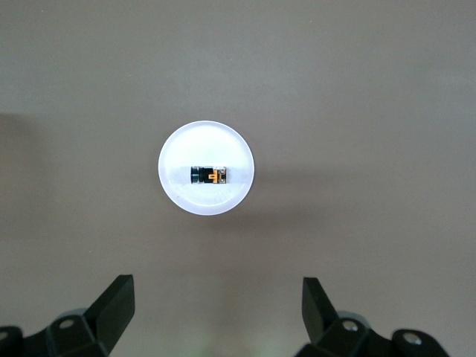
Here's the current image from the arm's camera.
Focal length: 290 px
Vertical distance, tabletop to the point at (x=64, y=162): 0.000 metres.
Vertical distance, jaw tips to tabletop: 0.422 metres.
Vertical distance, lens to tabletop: 0.571 metres.
